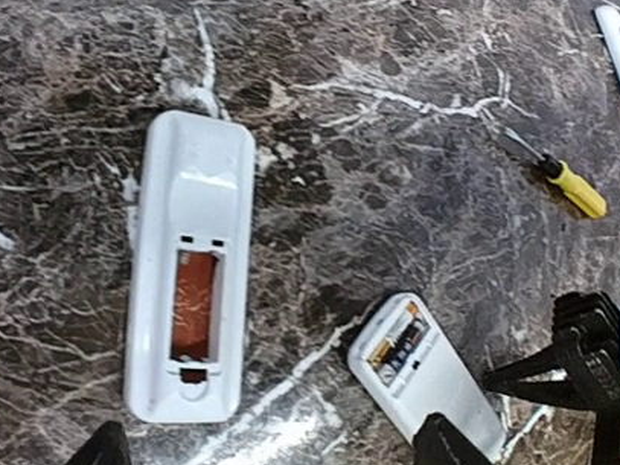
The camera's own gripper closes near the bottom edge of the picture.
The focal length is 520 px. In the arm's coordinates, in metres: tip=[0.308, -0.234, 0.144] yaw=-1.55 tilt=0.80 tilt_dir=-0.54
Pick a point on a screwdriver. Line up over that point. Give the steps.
Screwdriver: pixel (558, 173)
Where the gripper would land: (131, 369)
Gap right in the picture: about 0.312 m
Gap up in the picture: about 0.107 m
Picture right, in the arm's axes = (cos(yaw), sin(yaw)) = (cos(-1.55), sin(-1.55)) = (0.021, -1.000)
Picture up, in the arm's axes = (-sin(yaw), cos(yaw)) = (1.000, 0.021)
Move = gap right * picture right + gap up * picture up = 0.312 * (0.021, -1.000) + 0.107 * (1.000, 0.021) = (0.114, -0.310) m
New position = tip + move = (0.308, -0.234) + (0.114, -0.310) = (0.422, -0.544) m
Length of the move = sqrt(0.114^2 + (-0.310)^2) = 0.330 m
Already lined up (within 0.02 m)? 0.330 >= 0.02, so no
